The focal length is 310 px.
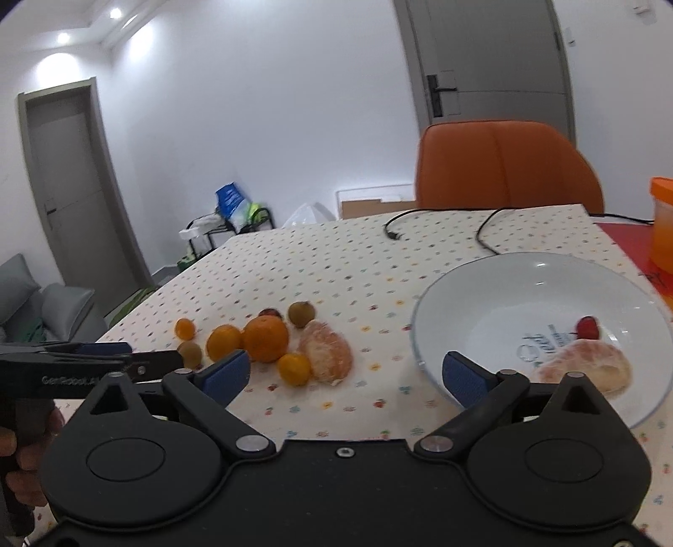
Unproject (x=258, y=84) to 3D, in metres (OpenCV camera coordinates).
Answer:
(-0.537, -1.190, 1.609)

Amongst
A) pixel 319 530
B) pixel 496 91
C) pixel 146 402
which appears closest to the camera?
pixel 319 530

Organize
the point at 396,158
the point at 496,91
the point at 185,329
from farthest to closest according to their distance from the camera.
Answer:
the point at 396,158 > the point at 496,91 > the point at 185,329

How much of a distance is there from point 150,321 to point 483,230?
49.2 cm

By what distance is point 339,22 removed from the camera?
1307 millimetres

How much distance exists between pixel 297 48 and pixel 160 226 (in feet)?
6.122

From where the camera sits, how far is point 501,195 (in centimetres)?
61.7

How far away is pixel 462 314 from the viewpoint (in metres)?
0.246

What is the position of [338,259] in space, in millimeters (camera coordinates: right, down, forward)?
(-10, -26, 430)

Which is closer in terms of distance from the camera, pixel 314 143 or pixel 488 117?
pixel 488 117

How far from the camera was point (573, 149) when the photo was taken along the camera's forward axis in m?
0.545

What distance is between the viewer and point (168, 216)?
91.09 inches

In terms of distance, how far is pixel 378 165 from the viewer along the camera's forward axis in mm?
1683

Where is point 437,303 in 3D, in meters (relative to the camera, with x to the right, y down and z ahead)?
(0.073, 0.019, 0.242)

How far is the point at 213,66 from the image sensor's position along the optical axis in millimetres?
1595

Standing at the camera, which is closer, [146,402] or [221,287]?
[146,402]

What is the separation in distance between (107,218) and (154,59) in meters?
1.405

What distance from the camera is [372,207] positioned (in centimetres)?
173.5

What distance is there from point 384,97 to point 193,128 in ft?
4.413

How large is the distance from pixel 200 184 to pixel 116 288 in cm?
126.0

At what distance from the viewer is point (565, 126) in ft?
4.011

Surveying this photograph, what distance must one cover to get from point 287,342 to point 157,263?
2.890m

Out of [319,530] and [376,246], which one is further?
[376,246]
